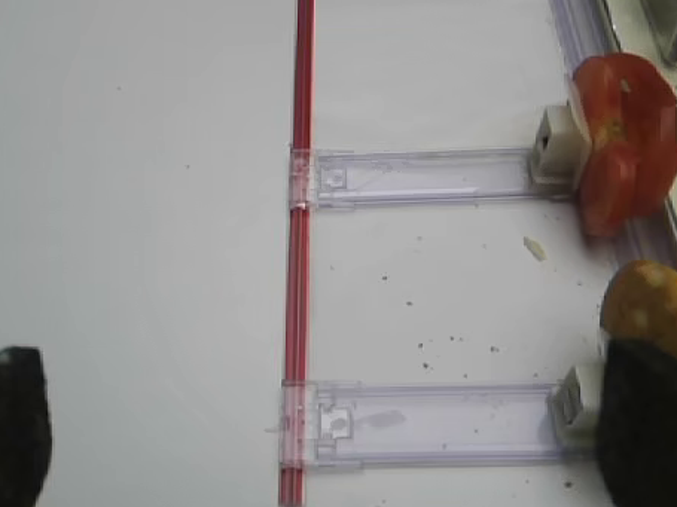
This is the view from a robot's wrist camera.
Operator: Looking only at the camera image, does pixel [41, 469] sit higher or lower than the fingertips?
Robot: Lower
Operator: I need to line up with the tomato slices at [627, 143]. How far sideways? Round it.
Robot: Right 6 in
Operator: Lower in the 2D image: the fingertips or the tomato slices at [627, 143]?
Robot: The fingertips
